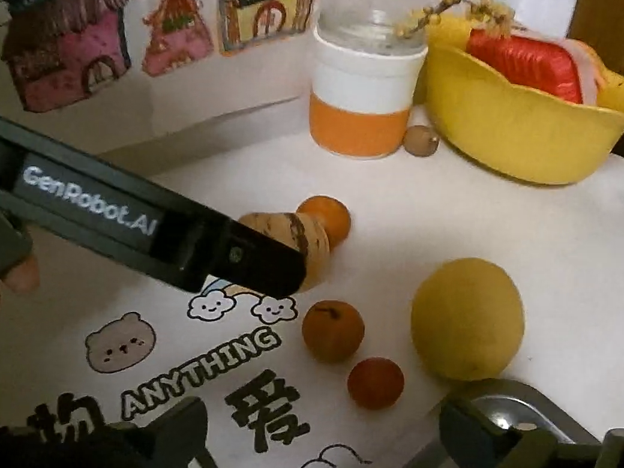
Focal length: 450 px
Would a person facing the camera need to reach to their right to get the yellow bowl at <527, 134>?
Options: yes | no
no

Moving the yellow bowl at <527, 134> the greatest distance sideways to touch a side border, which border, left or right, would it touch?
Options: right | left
left

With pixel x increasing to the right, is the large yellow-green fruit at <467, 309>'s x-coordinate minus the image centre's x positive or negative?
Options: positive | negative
positive

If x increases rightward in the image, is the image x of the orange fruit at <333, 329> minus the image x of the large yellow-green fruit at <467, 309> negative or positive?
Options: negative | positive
negative

